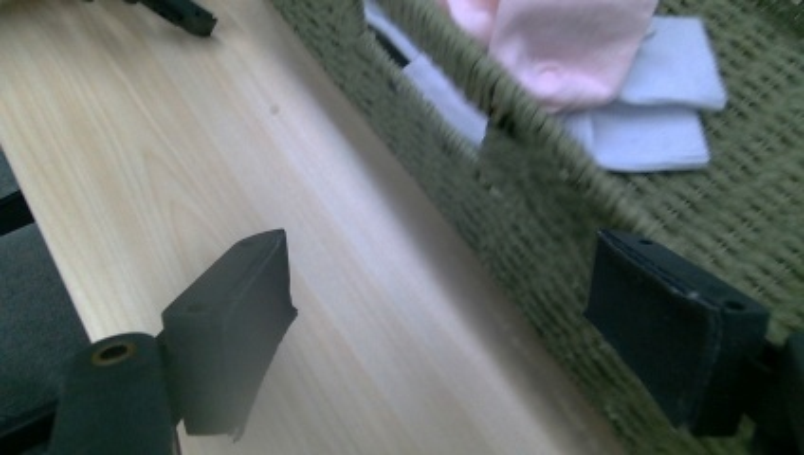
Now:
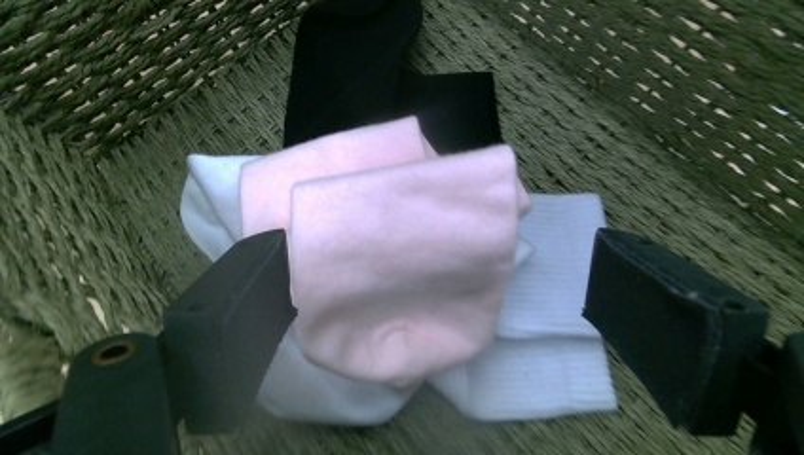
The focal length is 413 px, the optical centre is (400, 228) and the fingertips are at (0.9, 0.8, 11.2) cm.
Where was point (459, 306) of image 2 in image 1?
[601, 55]
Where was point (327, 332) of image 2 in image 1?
[510, 44]
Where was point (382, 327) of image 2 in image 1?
[540, 63]
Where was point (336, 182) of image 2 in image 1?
out of view
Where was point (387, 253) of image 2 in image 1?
out of view
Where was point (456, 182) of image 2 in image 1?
out of view
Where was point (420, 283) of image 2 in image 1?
[577, 23]
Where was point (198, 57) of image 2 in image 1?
out of view
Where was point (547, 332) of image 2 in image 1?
[658, 98]
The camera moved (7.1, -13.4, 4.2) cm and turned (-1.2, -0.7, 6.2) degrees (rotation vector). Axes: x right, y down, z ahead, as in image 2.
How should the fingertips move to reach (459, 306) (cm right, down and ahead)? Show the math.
Same point in image 1: (601, 55)
Lens distortion: small
Corrected for the turn = (601, 55) rotated by (1.2, 0.7, -6.2) degrees = (589, 22)
Parallax in y = 22 - 306 = -284 px
Pixels from centre = 22 - 228 = -206 px
Depth = (focal length * move down - pixels from centre * move ahead) / parallax = (413 * (-13.4) - (-206) * 4.2) / (-284) = (-5534.2 - (-865.2)) / (-284) = -4669 / (-284) = 16.4 cm
Right of the camera = (x - centre x) * depth / focal length = (459 - 400) * 16.4 / 413 = 2.3 cm
Down from the camera = (y - centre y) * depth / focal length = (306 - 228) * 16.4 / 413 = 3.1 cm
From the fingertips = (right, down, depth) - fingertips = (2.3, 3.1, 16.4) - (0.9, 0.8, 11.2) = (1.4, 2.3, 5.2) cm
Would closing now pinch that exact spot? no
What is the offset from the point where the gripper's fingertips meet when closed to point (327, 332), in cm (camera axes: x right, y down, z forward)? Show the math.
Same point in image 1: (510, 44)
Lens distortion: small
Corrected for the turn = (510, 44) rotated by (1.2, 0.7, -6.2) degrees = (495, 22)
Parallax in y = 22 - 332 = -310 px
Pixels from centre = 22 - 228 = -206 px
Depth = (focal length * move down - pixels from centre * move ahead) / parallax = (413 * (-13.4) - (-206) * 4.2) / (-310) = (-5534.2 - (-865.2)) / (-310) = -4669 / (-310) = 15.1 cm
Right of the camera = (x - centre x) * depth / focal length = (327 - 400) * 15.1 / 413 = -2.7 cm
Down from the camera = (y - centre y) * depth / focal length = (332 - 228) * 15.1 / 413 = 3.8 cm
From the fingertips = (right, down, depth) - fingertips = (-2.7, 3.8, 15.1) - (0.9, 0.8, 11.2) = (-3.6, 3.0, 3.9) cm
Would closing now pinch that exact spot? no
